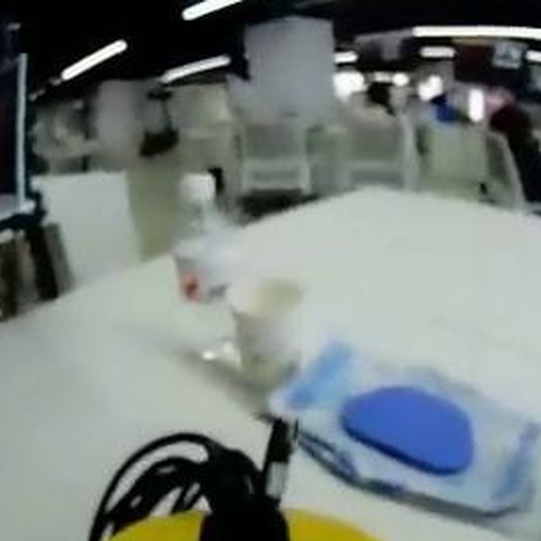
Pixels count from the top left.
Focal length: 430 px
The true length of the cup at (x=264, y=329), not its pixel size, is 10 cm.
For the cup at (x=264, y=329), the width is 6 cm.
